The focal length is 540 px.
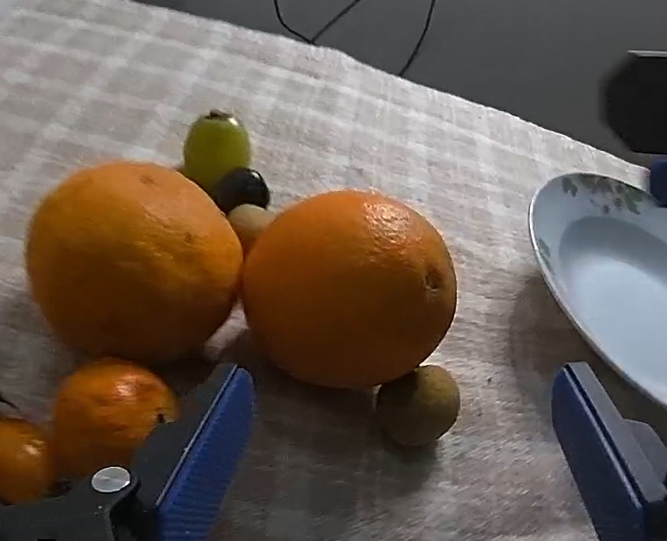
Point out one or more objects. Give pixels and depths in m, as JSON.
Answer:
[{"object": "green fruit", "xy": [216, 145], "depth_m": 0.236}, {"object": "small brown fruit", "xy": [418, 406], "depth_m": 0.170}]

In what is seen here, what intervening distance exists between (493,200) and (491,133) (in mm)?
85

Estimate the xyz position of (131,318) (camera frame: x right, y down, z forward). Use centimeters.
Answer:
(-5.8, 1.4, 14.5)

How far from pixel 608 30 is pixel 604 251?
46.5 centimetres

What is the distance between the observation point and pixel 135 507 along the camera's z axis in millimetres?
75

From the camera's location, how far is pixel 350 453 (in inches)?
6.86

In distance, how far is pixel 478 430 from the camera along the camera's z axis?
0.635ft

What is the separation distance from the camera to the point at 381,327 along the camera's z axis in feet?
0.488

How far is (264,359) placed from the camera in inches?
7.53

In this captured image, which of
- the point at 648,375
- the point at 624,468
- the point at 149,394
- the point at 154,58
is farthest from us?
the point at 154,58

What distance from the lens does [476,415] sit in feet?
0.648

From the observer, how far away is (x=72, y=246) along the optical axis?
5.49 inches

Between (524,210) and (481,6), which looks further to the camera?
(481,6)

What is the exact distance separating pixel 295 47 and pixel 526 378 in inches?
10.90

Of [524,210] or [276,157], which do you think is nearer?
[276,157]

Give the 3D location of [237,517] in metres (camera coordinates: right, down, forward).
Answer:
(-0.031, 0.075, 0.150)

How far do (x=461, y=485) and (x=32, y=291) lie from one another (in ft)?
0.514

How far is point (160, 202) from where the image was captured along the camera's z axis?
0.155m
